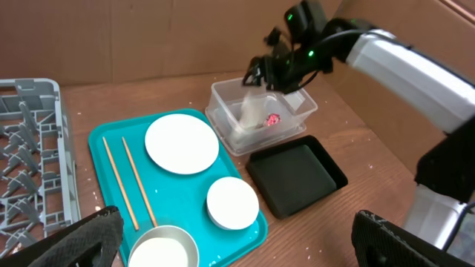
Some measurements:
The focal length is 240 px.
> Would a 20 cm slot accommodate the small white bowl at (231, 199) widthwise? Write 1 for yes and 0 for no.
1
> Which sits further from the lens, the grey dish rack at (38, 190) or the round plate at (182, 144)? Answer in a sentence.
Of the pair the round plate at (182, 144) and the grey dish rack at (38, 190), the one farther out is the round plate.
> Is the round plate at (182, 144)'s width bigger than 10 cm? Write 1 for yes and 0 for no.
1
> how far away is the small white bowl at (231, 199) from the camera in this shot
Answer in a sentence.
Along the camera's viewing axis, the small white bowl at (231, 199) is 55.2 cm out.
